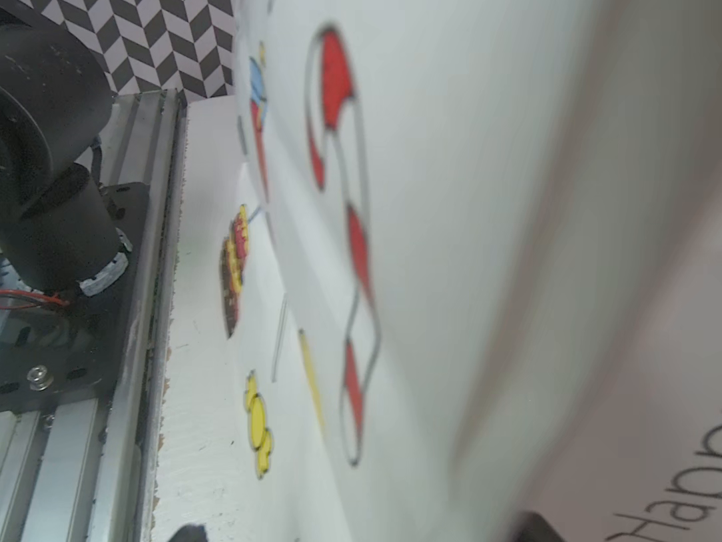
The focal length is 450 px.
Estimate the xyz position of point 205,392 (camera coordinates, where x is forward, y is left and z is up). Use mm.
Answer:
(230, 82, -60)

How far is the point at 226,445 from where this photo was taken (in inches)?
8.27

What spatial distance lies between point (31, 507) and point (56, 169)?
144 millimetres

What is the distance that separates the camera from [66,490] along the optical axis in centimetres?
19.1

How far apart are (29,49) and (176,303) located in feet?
0.46

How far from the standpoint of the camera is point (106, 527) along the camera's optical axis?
180 millimetres

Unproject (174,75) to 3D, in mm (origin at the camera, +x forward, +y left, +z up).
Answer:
(499, 212, 207)

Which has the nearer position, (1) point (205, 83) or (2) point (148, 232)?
(2) point (148, 232)

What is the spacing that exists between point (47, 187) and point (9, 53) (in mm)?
57

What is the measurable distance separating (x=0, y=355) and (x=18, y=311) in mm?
29

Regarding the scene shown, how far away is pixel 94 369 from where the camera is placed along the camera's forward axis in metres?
0.23

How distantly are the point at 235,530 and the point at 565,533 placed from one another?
0.444ft

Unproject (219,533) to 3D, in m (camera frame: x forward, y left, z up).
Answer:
(0.183, 0.060, -0.103)

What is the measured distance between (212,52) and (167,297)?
0.34 metres

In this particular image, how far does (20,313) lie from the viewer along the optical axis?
0.820ft

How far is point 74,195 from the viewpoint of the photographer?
9.11 inches

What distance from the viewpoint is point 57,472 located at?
7.71 inches

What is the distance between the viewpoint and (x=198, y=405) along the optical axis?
224 millimetres

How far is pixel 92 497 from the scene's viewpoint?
7.54 inches
